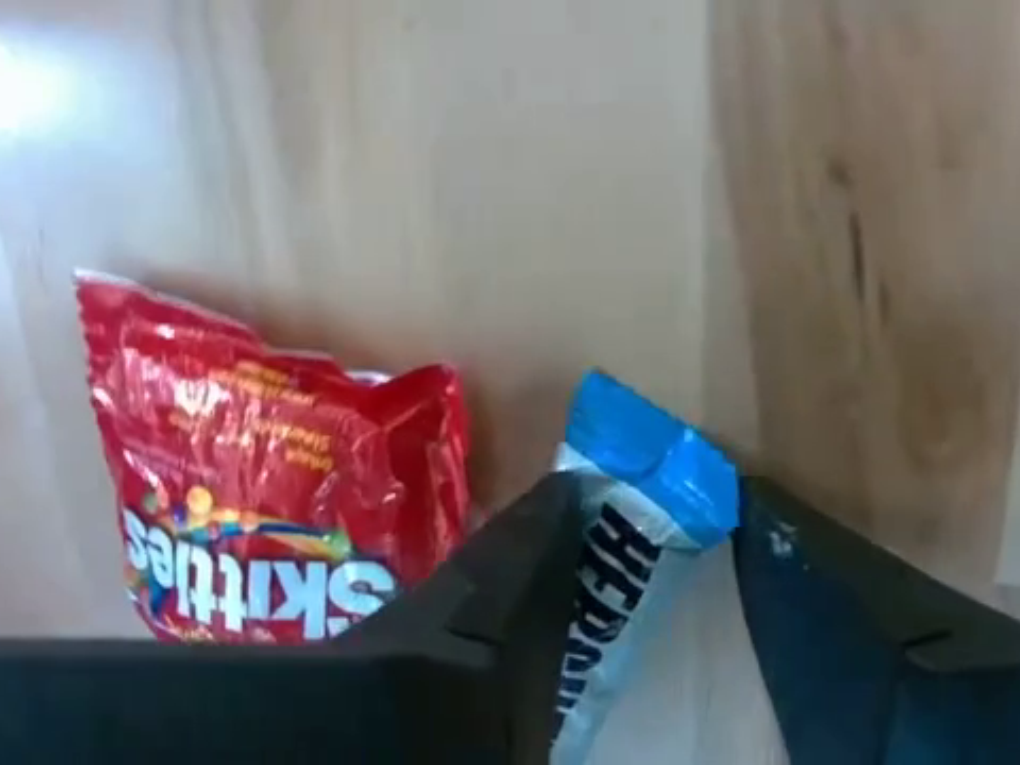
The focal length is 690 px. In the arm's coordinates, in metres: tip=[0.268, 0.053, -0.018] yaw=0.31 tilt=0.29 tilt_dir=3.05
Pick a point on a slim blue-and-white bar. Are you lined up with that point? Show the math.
Slim blue-and-white bar: at (632, 540)
Spot straight below the gripper: (667, 508)
Error right in the picture ≈ -0.002 m
Error up in the picture ≈ 0.002 m
Picture right, in the arm's axes = (cos(yaw), sin(yaw)) = (cos(0.31), sin(0.31)) = (0.952, 0.305)
Picture up, in the arm's axes = (-sin(yaw), cos(yaw)) = (-0.305, 0.952)
Move = error right × picture right + error up × picture up = -0.002 × (0.952, 0.305) + 0.002 × (-0.305, 0.952) = (-0.003, 0.001) m
New position = tip + move = (0.268, 0.053) + (-0.003, 0.001) = (0.265, 0.054) m
Length of the move = √((-0.003)² + 0.001²) = 0.003 m
Lined up (within 0.02 m)? 0.003 < 0.02, so yes
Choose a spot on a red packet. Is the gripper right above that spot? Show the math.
Red packet: at (262, 479)
Spot straight below the gripper: (667, 508)
Error right in the picture ≈ -0.054 m
Error up in the picture ≈ 0.009 m
Picture right, in the arm's axes = (cos(yaw), sin(yaw)) = (cos(0.31), sin(0.31)) = (0.952, 0.305)
Picture up, in the arm's axes = (-sin(yaw), cos(yaw)) = (-0.305, 0.952)
Move = error right × picture right + error up × picture up = -0.054 × (0.952, 0.305) + 0.009 × (-0.305, 0.952) = (-0.054, -0.008) m
New position = tip + move = (0.268, 0.053) + (-0.054, -0.008) = (0.214, 0.045) m
Length of the move = √((-0.054)² + (-0.008)²) = 0.055 m
Lined up (within 0.02 m)? 0.055 ≥ 0.02, so no
